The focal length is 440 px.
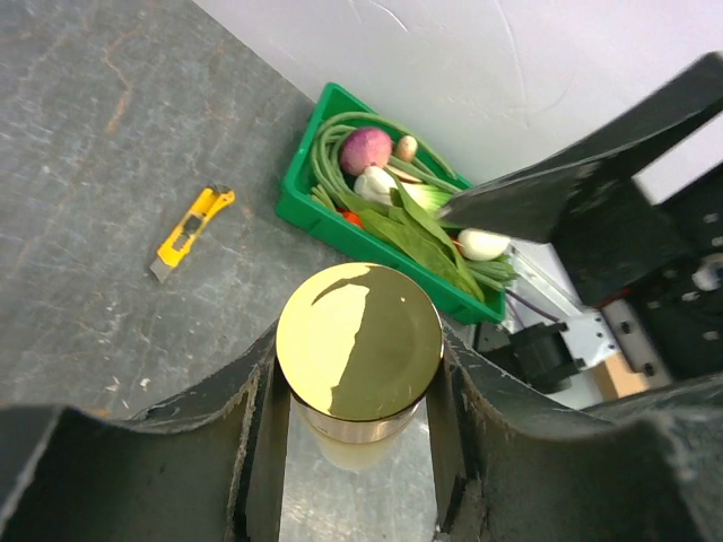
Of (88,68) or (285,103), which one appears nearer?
(88,68)

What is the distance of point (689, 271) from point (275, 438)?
182 millimetres

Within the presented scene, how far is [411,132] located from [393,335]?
2.062 ft

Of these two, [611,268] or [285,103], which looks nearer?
[611,268]

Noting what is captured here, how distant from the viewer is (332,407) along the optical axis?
3.99 inches

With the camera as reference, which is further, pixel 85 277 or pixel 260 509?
pixel 85 277

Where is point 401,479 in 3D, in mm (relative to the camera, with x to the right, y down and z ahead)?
(37, 235, 500)

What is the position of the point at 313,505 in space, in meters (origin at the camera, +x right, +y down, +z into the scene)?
(-0.054, 0.228, 0.430)

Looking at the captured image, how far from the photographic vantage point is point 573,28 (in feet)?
1.91

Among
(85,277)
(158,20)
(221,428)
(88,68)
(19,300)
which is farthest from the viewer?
(158,20)

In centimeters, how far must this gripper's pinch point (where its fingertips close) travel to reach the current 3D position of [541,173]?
9.7

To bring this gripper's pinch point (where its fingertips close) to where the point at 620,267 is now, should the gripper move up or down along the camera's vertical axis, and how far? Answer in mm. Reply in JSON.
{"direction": "up", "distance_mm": 22}

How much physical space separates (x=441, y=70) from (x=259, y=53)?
0.28 m

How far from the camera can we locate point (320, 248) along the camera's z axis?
57.8 cm

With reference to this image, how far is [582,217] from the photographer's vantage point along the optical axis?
210 millimetres

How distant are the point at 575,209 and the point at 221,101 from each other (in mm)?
526

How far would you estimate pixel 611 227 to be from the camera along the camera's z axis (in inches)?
7.94

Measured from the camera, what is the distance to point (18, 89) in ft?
1.43

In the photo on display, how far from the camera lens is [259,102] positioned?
0.63m

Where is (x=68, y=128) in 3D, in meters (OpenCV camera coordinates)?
(-0.308, -0.147, 0.449)

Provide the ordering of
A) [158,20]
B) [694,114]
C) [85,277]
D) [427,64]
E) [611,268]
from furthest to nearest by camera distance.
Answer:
1. [427,64]
2. [158,20]
3. [85,277]
4. [611,268]
5. [694,114]

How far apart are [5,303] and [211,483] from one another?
0.40 m

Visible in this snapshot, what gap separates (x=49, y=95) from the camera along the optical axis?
452 mm

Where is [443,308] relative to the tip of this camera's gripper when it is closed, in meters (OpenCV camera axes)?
(0.112, 0.034, 0.499)

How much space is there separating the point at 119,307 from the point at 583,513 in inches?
17.14

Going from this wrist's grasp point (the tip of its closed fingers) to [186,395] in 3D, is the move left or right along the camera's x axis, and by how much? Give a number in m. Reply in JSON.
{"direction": "left", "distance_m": 0.033}

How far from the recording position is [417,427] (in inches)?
21.41
